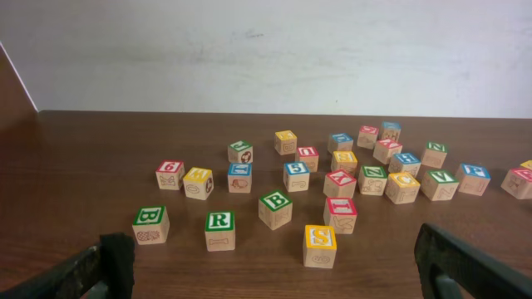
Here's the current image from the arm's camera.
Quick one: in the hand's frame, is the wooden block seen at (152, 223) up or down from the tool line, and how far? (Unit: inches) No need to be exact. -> down 5 in
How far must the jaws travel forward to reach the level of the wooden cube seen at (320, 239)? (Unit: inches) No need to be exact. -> around 5 in
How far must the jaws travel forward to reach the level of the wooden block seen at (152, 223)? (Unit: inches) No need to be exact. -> around 6 in
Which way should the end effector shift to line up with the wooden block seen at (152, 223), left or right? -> left
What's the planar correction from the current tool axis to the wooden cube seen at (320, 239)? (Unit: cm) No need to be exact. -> right 5 cm, down 13 cm
